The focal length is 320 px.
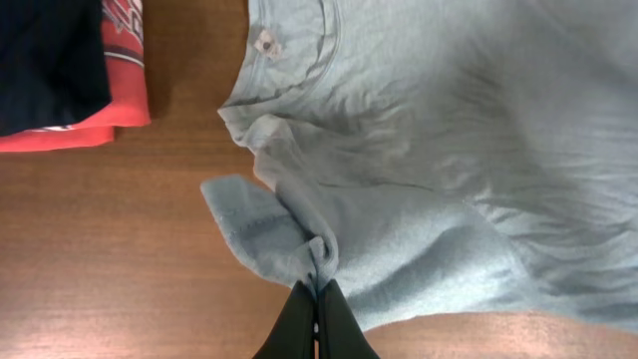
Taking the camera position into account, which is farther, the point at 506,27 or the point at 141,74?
the point at 506,27

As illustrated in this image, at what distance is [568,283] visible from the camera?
29.0cm

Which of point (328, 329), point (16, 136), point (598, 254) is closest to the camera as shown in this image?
point (328, 329)

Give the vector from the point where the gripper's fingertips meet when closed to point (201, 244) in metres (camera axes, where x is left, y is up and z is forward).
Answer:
(0.105, -0.025, 0.195)

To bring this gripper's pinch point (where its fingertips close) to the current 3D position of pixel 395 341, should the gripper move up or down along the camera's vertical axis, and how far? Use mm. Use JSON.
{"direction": "down", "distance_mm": 118}

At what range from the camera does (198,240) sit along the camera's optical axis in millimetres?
290

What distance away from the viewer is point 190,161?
0.29 m

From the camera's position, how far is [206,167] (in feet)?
0.96

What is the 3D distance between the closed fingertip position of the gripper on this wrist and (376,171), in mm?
201

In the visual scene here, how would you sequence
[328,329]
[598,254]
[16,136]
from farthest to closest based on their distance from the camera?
[598,254], [16,136], [328,329]

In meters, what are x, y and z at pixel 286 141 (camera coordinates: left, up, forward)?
(0.028, 0.032, 0.271)

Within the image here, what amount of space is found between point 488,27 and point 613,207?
20.5 centimetres

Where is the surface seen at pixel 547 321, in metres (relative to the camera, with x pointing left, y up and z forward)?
(-0.224, -0.140, 0.315)

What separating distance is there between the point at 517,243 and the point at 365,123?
0.17 m

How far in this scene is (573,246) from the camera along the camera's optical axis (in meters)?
0.29

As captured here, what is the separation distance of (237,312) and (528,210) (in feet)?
0.92

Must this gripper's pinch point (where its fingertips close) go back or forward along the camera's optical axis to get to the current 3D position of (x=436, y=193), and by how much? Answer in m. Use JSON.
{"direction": "forward", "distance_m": 0.189}

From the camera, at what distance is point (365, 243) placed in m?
0.25

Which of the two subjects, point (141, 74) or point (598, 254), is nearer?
point (141, 74)

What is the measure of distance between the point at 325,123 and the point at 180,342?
0.773ft

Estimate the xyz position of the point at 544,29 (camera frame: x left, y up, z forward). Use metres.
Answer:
(-0.213, 0.143, 0.304)

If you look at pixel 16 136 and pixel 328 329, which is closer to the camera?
pixel 328 329

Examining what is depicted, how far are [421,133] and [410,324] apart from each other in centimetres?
18.0

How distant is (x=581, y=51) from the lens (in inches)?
11.98

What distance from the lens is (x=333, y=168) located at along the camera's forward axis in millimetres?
278

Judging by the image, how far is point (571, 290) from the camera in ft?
0.95

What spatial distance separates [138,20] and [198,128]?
0.10m
